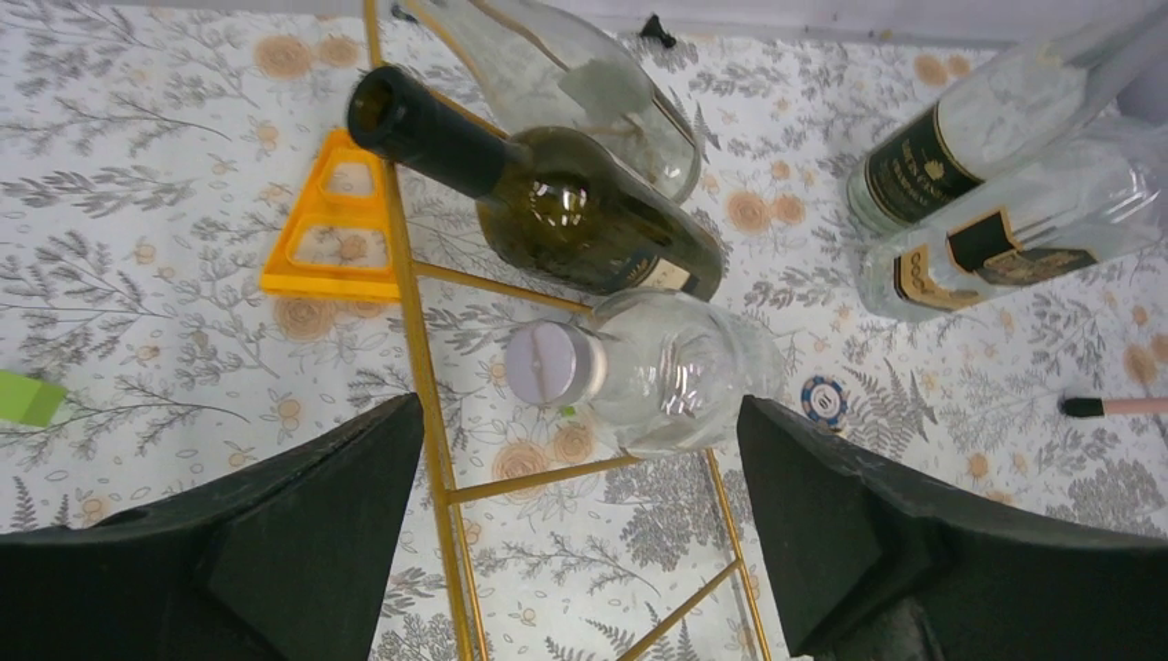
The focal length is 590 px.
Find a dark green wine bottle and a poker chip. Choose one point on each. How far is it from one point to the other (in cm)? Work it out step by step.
Dark green wine bottle: at (577, 223), depth ≈ 27.4 cm
Poker chip: at (825, 400), depth ≈ 48.0 cm
Offset in the image plane ≈ 22.4 cm
Depth offset = 48.0 − 27.4 = 20.6 cm
Total distance = √(offset in the image plane² + depth offset²) = √(22.4² + 20.6²) = 30.4 cm
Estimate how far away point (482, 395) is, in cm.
41.7
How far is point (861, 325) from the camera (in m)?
0.509
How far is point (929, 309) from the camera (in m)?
0.477
